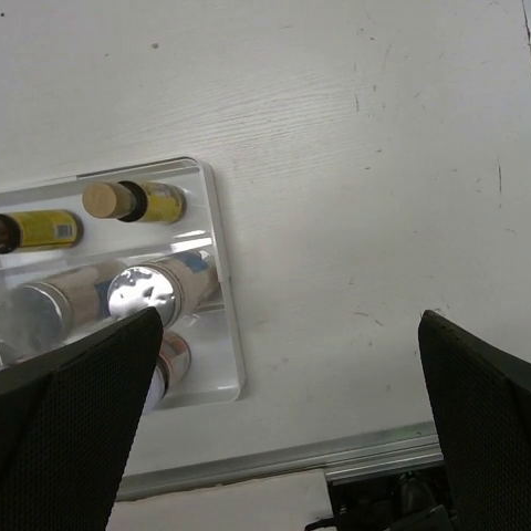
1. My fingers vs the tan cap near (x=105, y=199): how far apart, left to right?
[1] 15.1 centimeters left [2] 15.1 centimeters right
[1]
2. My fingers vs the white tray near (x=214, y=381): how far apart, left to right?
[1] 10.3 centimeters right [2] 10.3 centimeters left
[2]
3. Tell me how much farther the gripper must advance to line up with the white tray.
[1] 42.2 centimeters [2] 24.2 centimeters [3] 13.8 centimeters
[3]
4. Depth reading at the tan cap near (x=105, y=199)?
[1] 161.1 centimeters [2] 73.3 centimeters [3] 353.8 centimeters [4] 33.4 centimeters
[4]
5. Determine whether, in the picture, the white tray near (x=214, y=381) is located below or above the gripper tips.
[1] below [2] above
[1]
